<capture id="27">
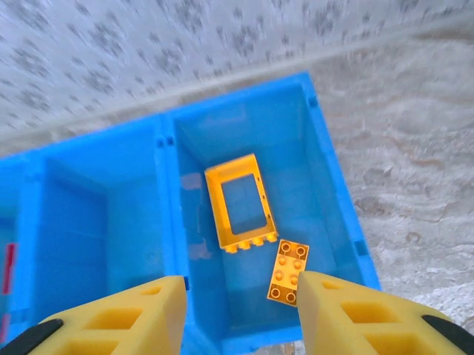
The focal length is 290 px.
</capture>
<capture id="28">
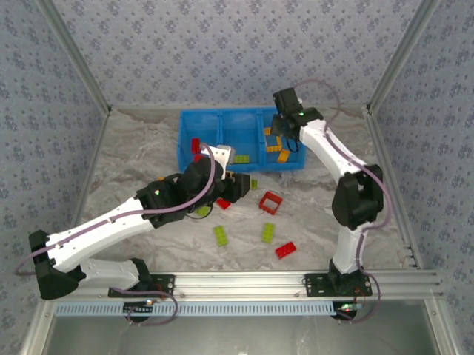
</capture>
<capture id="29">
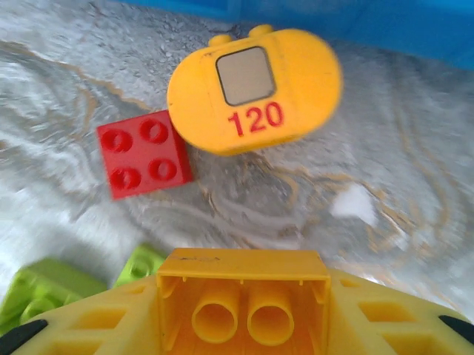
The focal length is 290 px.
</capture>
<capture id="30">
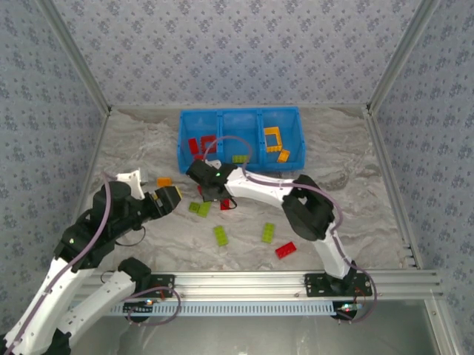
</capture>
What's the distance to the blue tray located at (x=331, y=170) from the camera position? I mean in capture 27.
24.1 cm
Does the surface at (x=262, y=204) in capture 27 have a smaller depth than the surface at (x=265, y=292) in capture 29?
no
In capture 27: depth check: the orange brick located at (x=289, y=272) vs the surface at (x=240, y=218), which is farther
the surface at (x=240, y=218)
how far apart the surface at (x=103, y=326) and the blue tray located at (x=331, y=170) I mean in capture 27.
20.8 cm
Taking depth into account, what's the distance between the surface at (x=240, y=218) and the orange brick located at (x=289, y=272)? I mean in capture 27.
8.6 cm
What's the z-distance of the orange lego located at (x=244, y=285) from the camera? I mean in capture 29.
8.3 cm
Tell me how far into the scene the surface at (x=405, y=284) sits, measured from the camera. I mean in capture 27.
29.8 cm
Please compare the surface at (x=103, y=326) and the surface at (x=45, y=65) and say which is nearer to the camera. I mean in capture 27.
the surface at (x=103, y=326)
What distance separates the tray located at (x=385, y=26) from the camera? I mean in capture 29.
9.5 cm
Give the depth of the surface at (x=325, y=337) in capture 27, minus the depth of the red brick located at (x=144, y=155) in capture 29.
-5.2 cm
